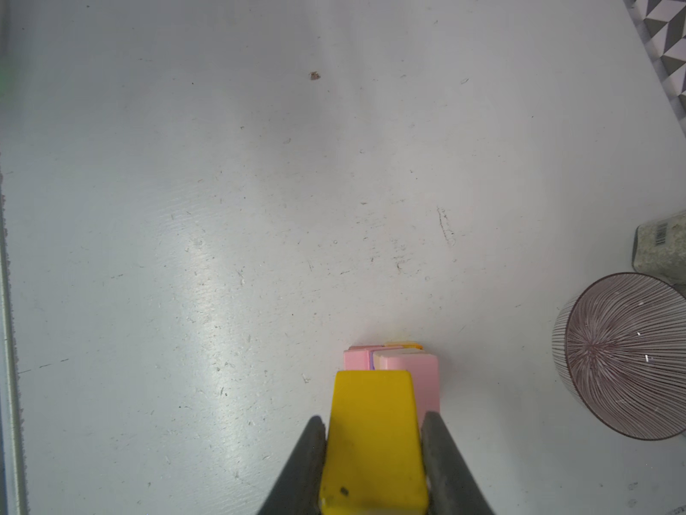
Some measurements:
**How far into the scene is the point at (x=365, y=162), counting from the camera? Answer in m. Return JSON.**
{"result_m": 0.301}

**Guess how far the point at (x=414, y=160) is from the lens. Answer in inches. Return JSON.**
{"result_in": 11.7}

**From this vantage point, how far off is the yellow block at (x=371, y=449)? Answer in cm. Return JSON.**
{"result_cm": 8.3}

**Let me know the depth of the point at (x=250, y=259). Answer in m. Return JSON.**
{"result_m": 0.285}

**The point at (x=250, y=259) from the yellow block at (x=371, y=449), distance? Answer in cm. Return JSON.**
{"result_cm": 22.9}

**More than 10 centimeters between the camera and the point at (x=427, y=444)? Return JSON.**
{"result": false}

